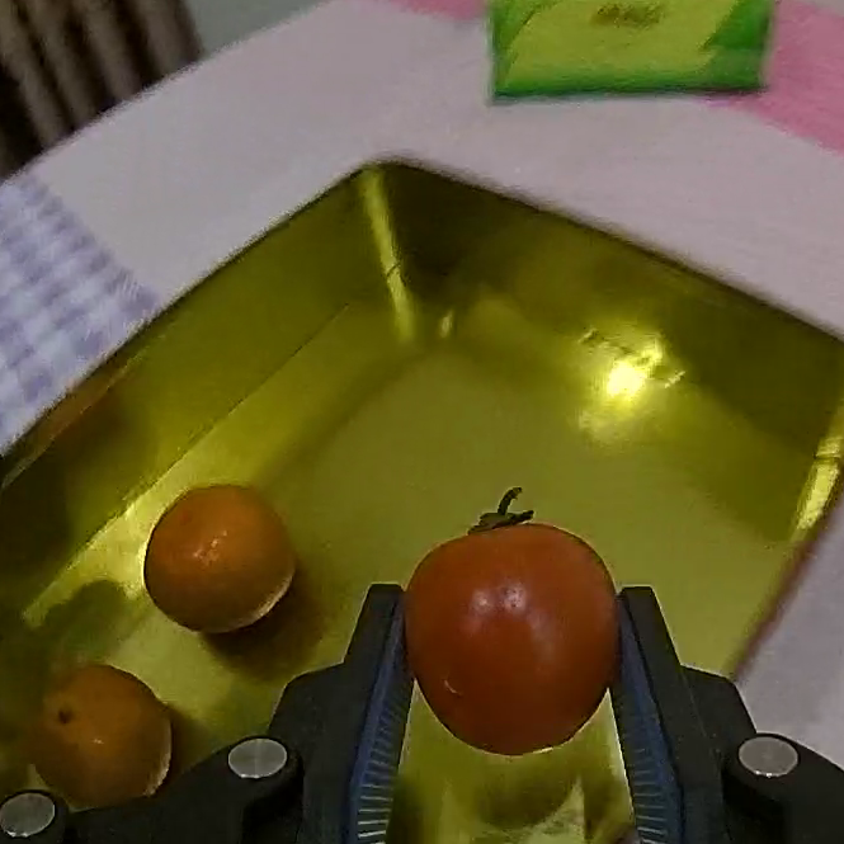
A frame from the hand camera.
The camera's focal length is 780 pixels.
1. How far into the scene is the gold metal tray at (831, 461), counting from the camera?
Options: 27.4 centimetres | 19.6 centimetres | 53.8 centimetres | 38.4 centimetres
19.6 centimetres
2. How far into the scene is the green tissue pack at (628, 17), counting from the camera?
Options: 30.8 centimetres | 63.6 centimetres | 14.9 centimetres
30.8 centimetres
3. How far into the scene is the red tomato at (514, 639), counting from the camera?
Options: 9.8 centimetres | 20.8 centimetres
9.8 centimetres
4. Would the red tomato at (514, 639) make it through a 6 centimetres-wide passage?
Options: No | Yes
Yes
